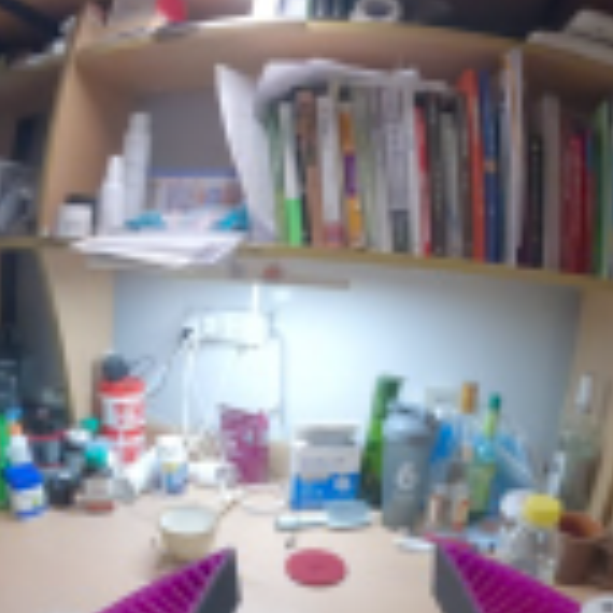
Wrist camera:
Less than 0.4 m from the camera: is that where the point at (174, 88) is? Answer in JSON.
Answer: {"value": false}
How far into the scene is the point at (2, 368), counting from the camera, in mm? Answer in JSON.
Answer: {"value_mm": 837}
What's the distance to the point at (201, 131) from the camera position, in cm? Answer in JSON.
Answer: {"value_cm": 101.8}
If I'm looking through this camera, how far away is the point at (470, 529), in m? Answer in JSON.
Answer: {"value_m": 0.744}
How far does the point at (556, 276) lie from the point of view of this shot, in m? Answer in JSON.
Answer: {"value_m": 0.613}
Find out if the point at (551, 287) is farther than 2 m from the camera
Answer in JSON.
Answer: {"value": false}
